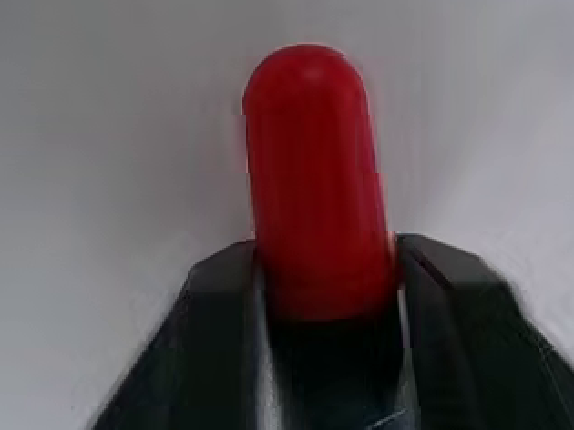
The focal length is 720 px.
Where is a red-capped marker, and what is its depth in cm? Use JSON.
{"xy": [314, 177], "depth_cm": 8.7}
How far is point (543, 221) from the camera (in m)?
0.127
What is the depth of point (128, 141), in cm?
10.2
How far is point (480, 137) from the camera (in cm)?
12.2
